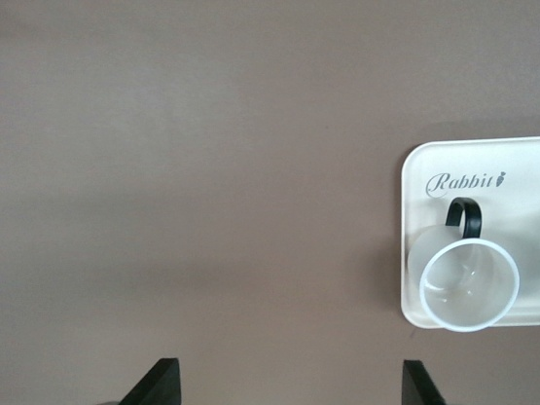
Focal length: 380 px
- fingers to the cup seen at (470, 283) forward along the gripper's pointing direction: 28.4 cm
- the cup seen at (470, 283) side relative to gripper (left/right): right
